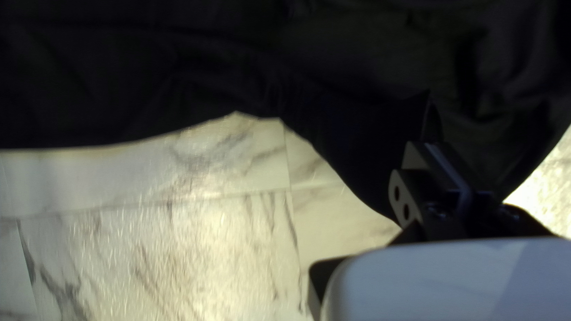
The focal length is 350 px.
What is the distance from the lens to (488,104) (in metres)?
0.30

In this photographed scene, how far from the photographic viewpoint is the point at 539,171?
329mm

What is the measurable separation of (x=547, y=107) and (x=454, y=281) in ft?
0.98

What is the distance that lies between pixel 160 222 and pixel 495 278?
0.35 metres

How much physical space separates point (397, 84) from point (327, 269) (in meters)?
0.26

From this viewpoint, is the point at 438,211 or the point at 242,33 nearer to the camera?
the point at 438,211

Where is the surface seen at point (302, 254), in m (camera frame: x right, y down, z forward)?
(0.017, 0.096, 0.360)

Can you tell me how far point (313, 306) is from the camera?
9.7 centimetres

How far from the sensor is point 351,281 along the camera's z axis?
71 millimetres

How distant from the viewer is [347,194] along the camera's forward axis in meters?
0.35

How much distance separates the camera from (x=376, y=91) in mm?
324

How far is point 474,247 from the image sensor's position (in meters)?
0.08

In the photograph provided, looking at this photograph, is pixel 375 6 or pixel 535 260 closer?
pixel 535 260

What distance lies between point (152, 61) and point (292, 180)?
0.17 m

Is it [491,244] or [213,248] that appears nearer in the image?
[491,244]

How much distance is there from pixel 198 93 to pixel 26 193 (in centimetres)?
22.7

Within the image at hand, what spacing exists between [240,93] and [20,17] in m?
0.23

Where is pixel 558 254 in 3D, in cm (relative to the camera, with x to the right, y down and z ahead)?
(5.8, 2.0, 7.5)

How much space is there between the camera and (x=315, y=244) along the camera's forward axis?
357 mm

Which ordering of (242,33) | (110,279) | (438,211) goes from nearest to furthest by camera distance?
(438,211) < (242,33) < (110,279)

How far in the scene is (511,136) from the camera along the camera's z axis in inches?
12.28

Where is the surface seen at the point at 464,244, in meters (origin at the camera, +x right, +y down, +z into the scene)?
(0.040, 0.019, 0.078)

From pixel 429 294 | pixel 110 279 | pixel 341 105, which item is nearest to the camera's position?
pixel 429 294
